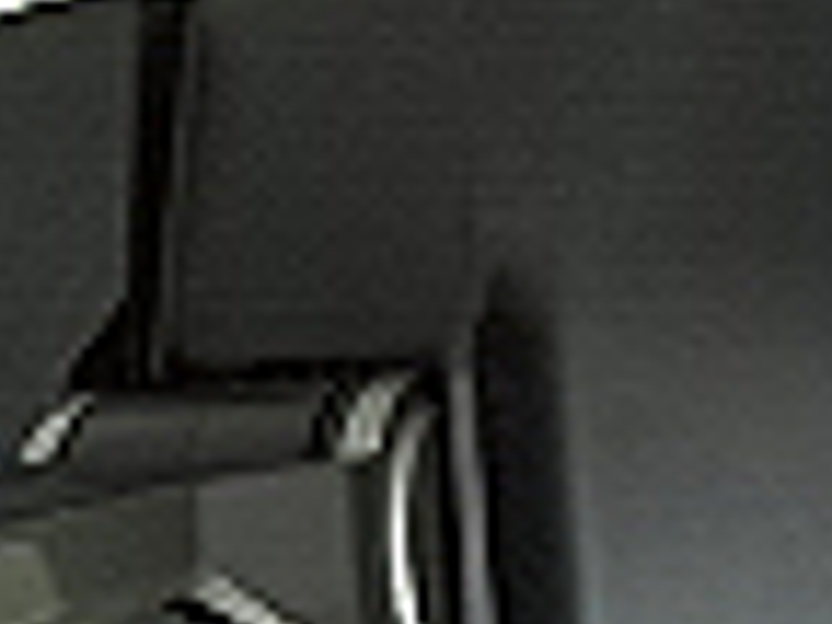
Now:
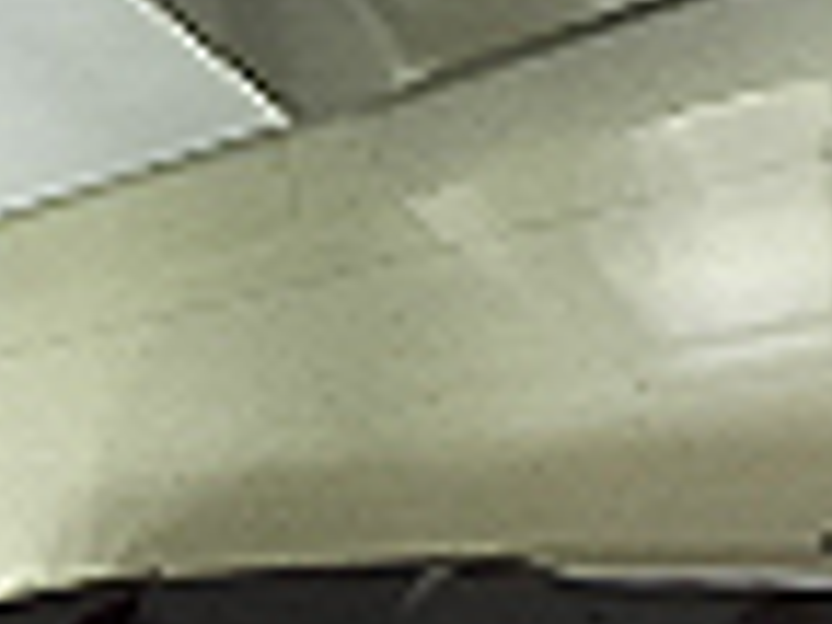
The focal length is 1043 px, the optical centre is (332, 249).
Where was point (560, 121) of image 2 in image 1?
out of view
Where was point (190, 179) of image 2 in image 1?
out of view
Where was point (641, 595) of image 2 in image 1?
out of view
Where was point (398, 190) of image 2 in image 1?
out of view
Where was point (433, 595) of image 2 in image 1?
out of view
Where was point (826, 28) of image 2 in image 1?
out of view
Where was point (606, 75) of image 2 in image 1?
out of view
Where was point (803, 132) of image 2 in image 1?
out of view
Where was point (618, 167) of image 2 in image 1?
out of view
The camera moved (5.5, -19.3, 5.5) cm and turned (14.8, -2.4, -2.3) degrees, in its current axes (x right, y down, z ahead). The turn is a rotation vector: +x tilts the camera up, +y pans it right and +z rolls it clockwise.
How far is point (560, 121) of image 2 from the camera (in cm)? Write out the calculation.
In image 1: out of view, so can't triangulate
Estimated depth ≈ 80.3 cm
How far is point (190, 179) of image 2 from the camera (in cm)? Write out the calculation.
In image 1: out of view, so can't triangulate
Estimated depth ≈ 96.4 cm
